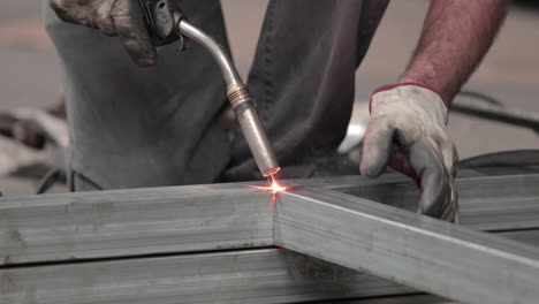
[INFO] which farther the white work glove at pixel (x=414, y=145) vs the surface at (x=77, y=78): surface at (x=77, y=78)
[INFO] range delta the surface at (x=135, y=6) minus the surface at (x=288, y=199) (m): 0.20
[INFO] the curved metal torch tube at pixel (x=238, y=101) depth (m): 1.25
[INFO] distance from the curved metal torch tube at pixel (x=238, y=101) to the white work glove at pixel (x=414, y=145) (m): 0.20
